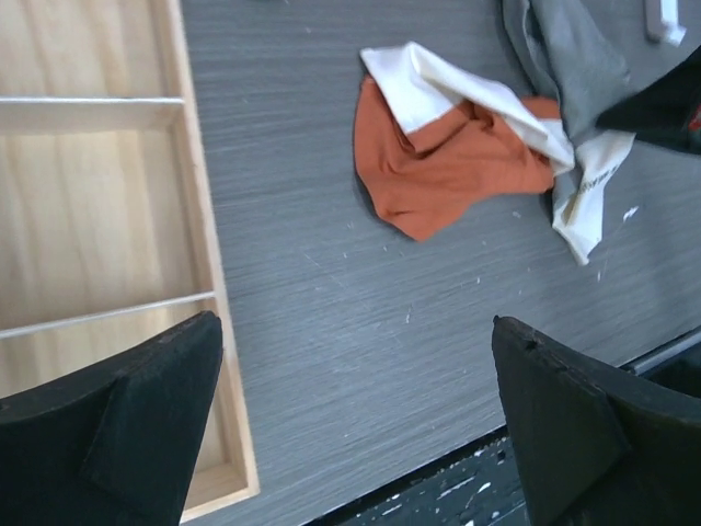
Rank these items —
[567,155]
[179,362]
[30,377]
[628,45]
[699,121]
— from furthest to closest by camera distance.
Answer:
[628,45]
[567,155]
[699,121]
[30,377]
[179,362]

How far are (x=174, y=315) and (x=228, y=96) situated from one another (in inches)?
5.84

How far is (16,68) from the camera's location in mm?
265

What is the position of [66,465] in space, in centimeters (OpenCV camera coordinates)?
(-4.3, 3.1, 7.2)

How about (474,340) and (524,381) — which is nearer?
(524,381)

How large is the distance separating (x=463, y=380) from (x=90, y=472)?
13.65 inches

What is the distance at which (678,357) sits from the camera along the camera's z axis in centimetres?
51.6

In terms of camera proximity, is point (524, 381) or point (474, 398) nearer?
point (524, 381)

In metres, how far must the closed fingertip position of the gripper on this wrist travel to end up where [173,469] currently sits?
0.07

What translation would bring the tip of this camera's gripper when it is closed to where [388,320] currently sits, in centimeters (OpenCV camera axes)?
(2.7, 2.5, 21.3)

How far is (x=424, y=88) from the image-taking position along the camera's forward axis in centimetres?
38.0

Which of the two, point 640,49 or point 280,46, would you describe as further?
point 640,49

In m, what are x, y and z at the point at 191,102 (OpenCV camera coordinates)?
(-0.087, -0.088, 0.261)

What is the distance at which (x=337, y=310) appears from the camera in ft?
1.13

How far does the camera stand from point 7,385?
0.25m

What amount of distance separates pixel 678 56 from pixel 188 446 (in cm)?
69.3

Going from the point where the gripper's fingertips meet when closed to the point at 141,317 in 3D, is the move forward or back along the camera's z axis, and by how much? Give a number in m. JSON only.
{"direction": "forward", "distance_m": 0.135}

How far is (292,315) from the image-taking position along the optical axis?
1.083 feet

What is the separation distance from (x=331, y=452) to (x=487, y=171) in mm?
241

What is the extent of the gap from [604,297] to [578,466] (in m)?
0.44

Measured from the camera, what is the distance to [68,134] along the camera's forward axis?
0.27 m

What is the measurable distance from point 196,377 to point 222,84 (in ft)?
0.81

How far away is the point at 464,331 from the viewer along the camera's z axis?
39.4cm

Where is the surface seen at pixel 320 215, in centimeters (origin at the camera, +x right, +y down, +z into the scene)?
(-2.2, -3.4, 34.4)

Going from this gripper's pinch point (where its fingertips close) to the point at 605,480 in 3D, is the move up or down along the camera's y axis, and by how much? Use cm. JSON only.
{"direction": "down", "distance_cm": 1.9}

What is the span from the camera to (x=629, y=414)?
72 mm

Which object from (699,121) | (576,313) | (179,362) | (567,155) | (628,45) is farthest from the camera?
(628,45)
